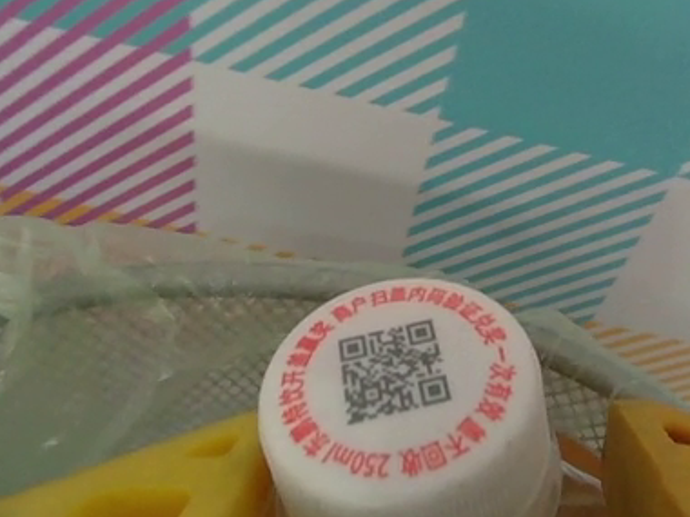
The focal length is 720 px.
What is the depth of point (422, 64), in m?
0.235
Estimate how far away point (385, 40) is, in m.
0.231
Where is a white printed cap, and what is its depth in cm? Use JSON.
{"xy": [407, 443], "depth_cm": 6.9}
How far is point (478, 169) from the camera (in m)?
0.262
